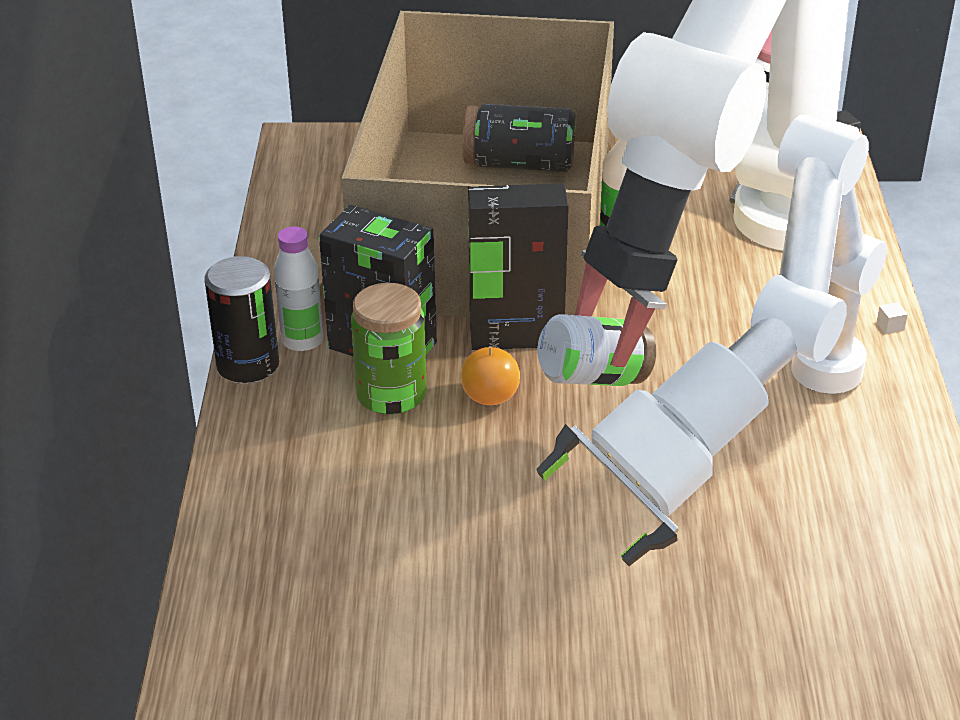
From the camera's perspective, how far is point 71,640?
1.750 m

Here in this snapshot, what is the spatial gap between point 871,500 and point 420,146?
0.786 m

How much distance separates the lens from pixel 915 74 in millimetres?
3361

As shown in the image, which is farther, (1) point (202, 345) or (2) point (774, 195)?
(1) point (202, 345)

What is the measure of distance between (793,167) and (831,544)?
0.351m

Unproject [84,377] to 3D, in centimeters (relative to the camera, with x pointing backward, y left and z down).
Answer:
(-180.5, 43.4, 1.9)

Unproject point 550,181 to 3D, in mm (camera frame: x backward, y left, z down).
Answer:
(-2010, -86, -218)

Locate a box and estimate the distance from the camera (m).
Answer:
[374,260], 1.652 m

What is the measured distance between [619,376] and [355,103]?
107.1 cm

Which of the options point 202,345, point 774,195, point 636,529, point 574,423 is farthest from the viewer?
point 202,345

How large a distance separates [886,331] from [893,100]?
175.4 centimetres

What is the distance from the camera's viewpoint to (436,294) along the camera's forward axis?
1790 millimetres

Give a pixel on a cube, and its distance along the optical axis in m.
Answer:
(892, 318), 1.763 m

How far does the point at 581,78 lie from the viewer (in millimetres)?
2026

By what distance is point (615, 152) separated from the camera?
1.807 meters

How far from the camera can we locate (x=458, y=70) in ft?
6.693

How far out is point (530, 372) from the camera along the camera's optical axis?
1.728m

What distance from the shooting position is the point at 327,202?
198.3 centimetres

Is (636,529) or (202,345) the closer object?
(636,529)
